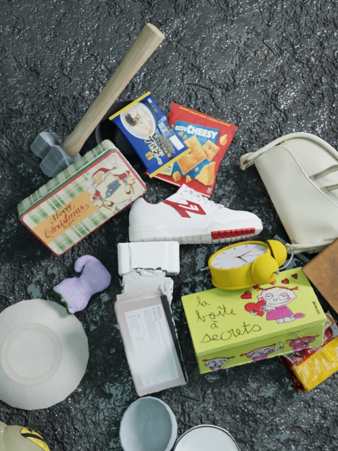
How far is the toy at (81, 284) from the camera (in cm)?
109.9
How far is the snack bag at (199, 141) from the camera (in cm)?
114.9
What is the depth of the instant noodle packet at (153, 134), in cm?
110.4
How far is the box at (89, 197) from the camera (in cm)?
107.7
